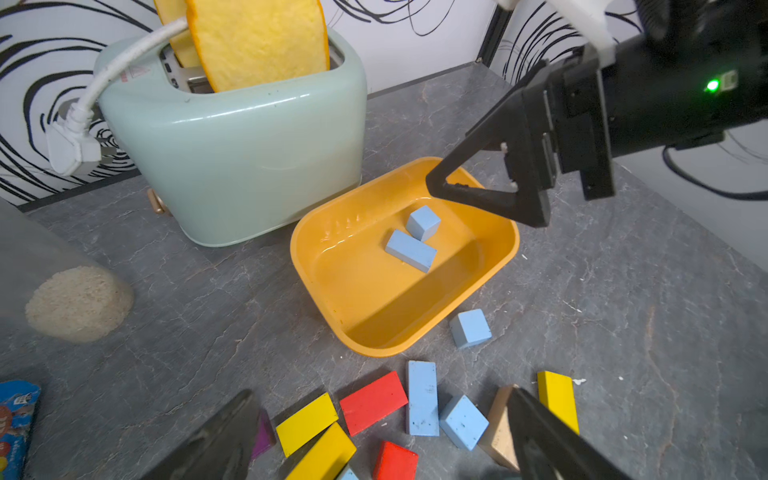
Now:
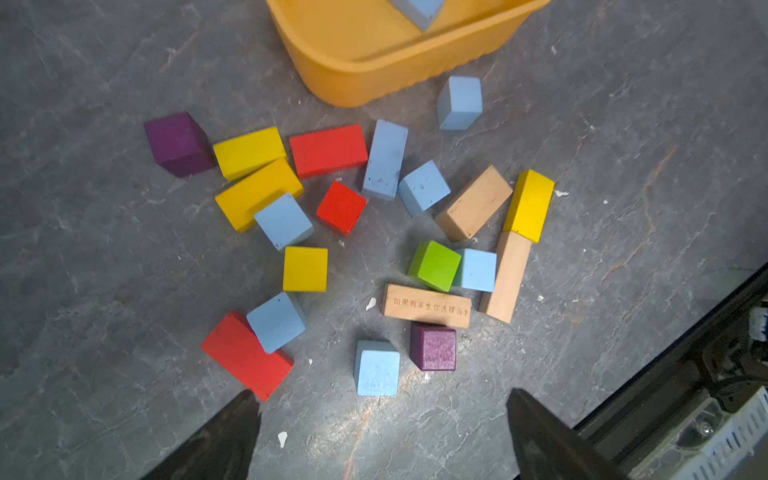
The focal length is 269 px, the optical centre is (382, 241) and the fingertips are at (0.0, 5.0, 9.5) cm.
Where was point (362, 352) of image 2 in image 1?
out of view
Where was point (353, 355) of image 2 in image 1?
out of view
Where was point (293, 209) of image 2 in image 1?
out of view
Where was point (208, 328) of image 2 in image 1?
out of view
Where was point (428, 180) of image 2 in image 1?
[466, 416]
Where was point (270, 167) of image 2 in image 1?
[327, 435]
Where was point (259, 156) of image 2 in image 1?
[316, 426]
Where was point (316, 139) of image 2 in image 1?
[362, 395]
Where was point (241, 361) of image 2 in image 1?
out of view
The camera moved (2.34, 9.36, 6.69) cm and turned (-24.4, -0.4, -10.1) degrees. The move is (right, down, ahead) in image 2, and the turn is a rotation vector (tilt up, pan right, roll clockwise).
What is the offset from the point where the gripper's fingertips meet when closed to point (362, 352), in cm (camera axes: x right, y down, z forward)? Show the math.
Same point in image 1: out of view, so can't triangulate
Depth by eye ≈ 19.7 cm
Right of the camera ≈ -1.5 cm
Down from the camera ≈ 7.6 cm
From the fingertips = (right, down, depth) - fingertips = (-1.5, 7.6, 19.7) - (0.0, 5.0, 9.5) = (-1.5, 2.6, 10.2) cm
Between the fingers? no
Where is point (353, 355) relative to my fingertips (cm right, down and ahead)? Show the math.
Same point in image 1: out of view, so can't triangulate
Depth by eye ≈ 22.3 cm
Right of the camera ≈ -2.4 cm
Down from the camera ≈ 8.9 cm
From the fingertips = (right, down, depth) - fingertips = (-2.4, 8.9, 22.3) - (0.0, 5.0, 9.5) = (-2.4, 3.9, 12.8) cm
Between the fingers? no
